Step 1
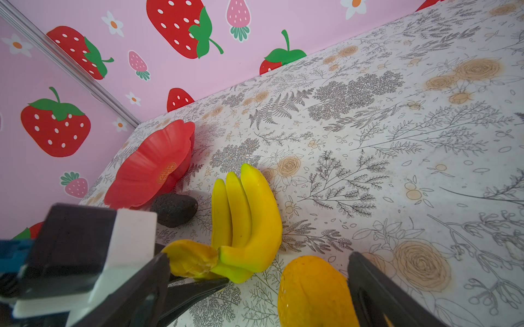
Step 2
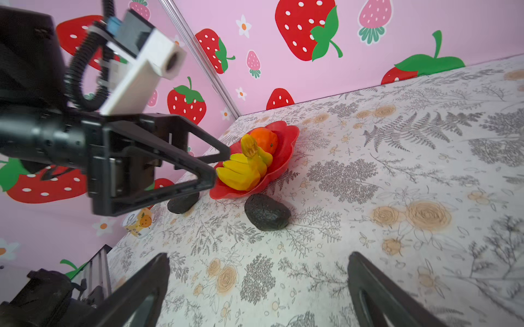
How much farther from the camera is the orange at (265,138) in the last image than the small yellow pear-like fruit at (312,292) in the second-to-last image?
29.1 cm

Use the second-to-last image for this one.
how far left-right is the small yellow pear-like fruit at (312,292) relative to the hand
4.0 cm right

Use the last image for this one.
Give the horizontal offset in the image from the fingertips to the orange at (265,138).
1.9 cm right

